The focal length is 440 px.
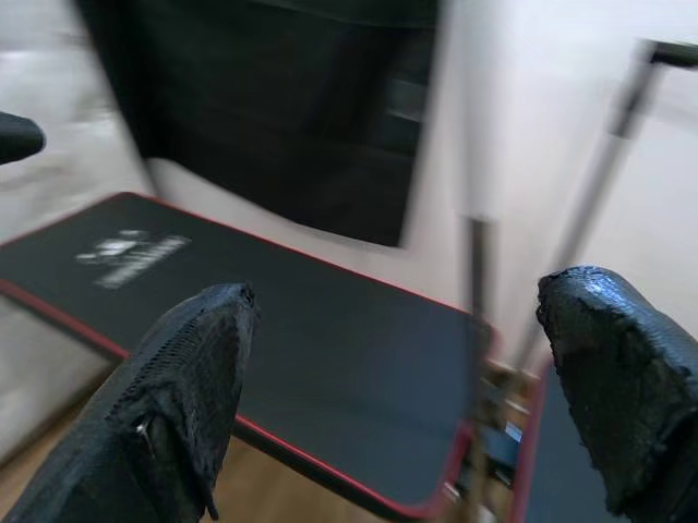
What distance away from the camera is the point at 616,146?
604 millimetres

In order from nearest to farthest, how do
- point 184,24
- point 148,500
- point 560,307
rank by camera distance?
point 148,500, point 560,307, point 184,24

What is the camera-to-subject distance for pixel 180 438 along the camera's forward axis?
0.067m

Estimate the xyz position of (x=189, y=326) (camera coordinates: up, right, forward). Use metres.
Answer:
(-0.012, -0.028, 0.078)

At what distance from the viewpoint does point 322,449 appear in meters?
0.413

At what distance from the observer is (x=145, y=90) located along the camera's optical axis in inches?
36.41

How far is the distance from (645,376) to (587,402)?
17 mm

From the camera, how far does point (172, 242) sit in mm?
679

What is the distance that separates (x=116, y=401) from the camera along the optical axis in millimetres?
63

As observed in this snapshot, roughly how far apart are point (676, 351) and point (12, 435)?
1068 millimetres

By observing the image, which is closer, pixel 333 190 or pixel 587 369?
pixel 587 369

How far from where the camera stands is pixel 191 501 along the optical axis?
71mm

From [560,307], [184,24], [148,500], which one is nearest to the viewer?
[148,500]

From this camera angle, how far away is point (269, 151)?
866 millimetres

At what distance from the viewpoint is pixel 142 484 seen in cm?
6.3

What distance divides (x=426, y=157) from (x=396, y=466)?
1.826 feet

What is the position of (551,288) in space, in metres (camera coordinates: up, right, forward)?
(-0.006, 0.044, 0.095)

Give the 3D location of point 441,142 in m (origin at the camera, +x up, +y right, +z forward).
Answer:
(0.209, 0.163, 0.774)

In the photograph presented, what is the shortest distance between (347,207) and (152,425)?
2.652ft

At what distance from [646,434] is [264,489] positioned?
86.7 cm

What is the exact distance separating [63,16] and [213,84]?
286 millimetres

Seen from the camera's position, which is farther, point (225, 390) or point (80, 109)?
point (80, 109)
